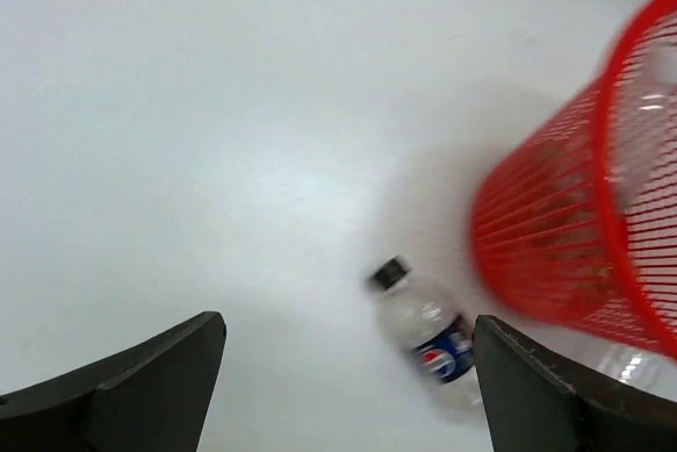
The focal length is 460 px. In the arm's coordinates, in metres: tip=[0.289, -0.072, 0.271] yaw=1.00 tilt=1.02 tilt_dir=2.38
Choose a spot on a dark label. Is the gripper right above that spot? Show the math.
Dark label: at (445, 356)
Where the gripper would land: (274, 322)
Offset right in the image ≈ 0.134 m
Offset up in the image ≈ -0.027 m
Image right, in the arm's axes = (cos(yaw), sin(yaw)) = (cos(1.00), sin(1.00)) = (0.540, 0.841)
Image up, in the arm's axes = (-sin(yaw), cos(yaw)) = (-0.841, 0.540)
Move = offset right × image right + offset up × image up = 0.134 × (0.540, 0.841) + (-0.027) × (-0.841, 0.540) = (0.095, 0.098) m
Goal = tip + move = (0.289, -0.072) + (0.095, 0.098) = (0.384, 0.026) m
Distance to move = √(0.095² + 0.098²) = 0.136 m
Lined up (within 0.02 m)? 0.136 ≥ 0.02, so no
